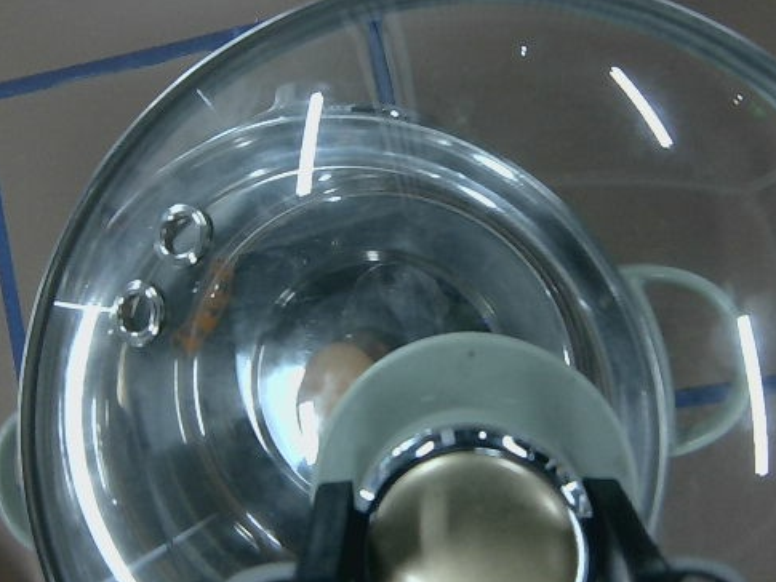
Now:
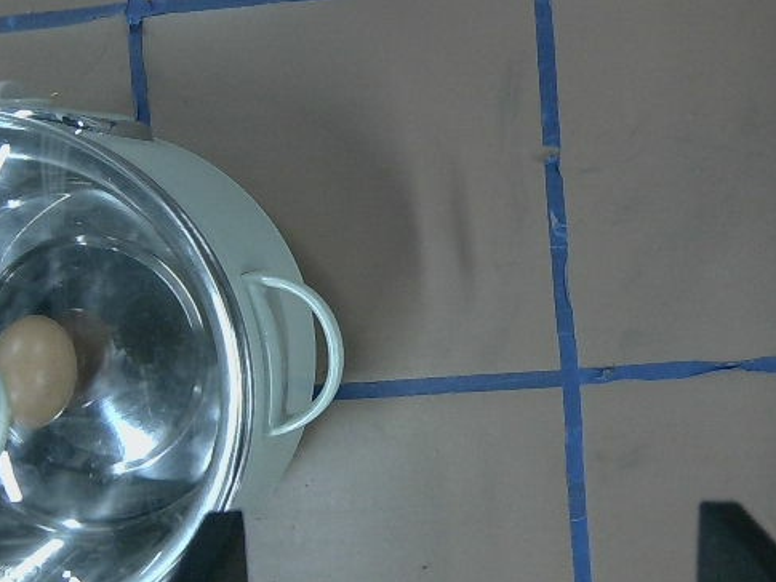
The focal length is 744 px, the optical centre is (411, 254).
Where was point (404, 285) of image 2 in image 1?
[708, 275]
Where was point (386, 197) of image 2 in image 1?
[678, 179]
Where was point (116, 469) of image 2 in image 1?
hidden
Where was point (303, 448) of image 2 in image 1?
hidden
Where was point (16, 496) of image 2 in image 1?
hidden
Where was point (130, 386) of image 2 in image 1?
hidden
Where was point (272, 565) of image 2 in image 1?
out of view
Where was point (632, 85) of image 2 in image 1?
out of view
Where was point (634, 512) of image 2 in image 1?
out of view
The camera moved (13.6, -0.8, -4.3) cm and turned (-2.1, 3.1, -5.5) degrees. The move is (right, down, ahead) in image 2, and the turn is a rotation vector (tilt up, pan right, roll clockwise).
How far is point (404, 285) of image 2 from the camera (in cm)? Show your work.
Match in image 1: (708, 275)
Lens distortion: small
Without the rotation = (708, 275) rotated by (2.1, -3.1, 5.5) degrees = (660, 273)
Disparity in x = 660 - 404 = 256 px
Pixels from centre = 660 - 411 = 249 px
Depth = (focal length * move right - pixels from centre * move ahead) / disparity = (744 * 13.6 - 249 * (-4.3)) / 256 = (10118.4 - (-1070.7)) / 256 = 11189.1 / 256 = 43.7 cm
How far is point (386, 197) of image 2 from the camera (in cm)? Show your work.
Match in image 1: (678, 179)
Lens distortion: small
Without the rotation = (678, 179) rotated by (2.1, -3.1, 5.5) degrees = (641, 177)
Disparity in x = 641 - 386 = 255 px
Pixels from centre = 641 - 411 = 230 px
Depth = (focal length * move right - pixels from centre * move ahead) / disparity = (744 * 13.6 - 230 * (-4.3)) / 255 = (10118.4 - (-989)) / 255 = 11107.4 / 255 = 43.6 cm
